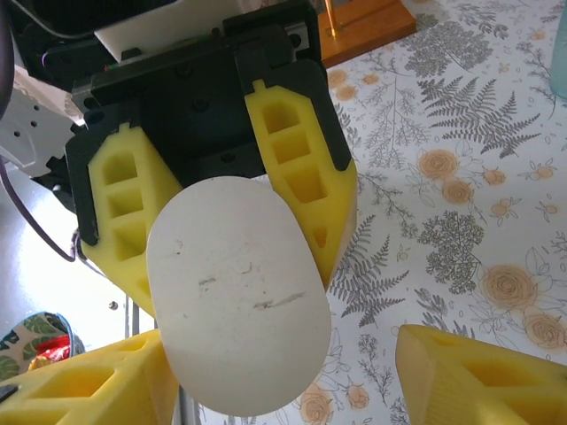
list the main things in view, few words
robot gripper, white rounded object, floral cloth, patterned bowl, wooden piece

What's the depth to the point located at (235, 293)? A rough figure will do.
80 mm

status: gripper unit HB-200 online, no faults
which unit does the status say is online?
HB-200

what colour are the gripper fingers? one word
yellow

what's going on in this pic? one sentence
A black gripper with yellow fingers is by a white rounded object above a floral-patterned surface, with more yellow fingers at the bottom edge.

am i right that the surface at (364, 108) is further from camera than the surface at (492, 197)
Yep

